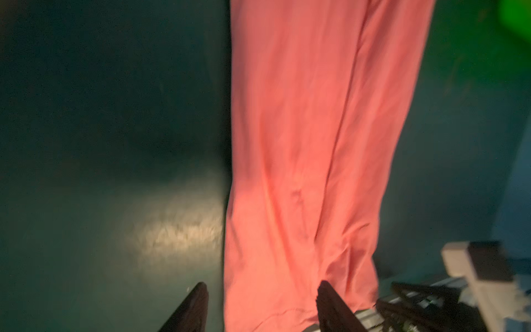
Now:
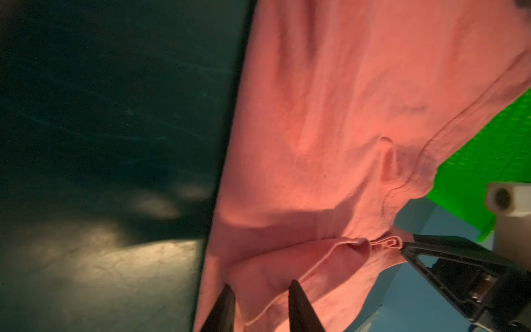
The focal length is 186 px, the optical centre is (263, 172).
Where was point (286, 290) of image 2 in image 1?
moved
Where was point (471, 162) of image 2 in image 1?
out of view
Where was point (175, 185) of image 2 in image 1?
moved
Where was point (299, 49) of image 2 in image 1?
out of view
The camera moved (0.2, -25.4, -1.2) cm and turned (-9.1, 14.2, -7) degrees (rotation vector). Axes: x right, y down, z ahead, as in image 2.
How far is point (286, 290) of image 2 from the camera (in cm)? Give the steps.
Same point in image 1: it moved, so can't triangulate
Depth by eye ≈ 9.8 cm
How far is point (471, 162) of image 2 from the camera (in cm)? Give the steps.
Same point in image 1: out of view, so can't triangulate
Depth by eye ≈ 26.5 cm
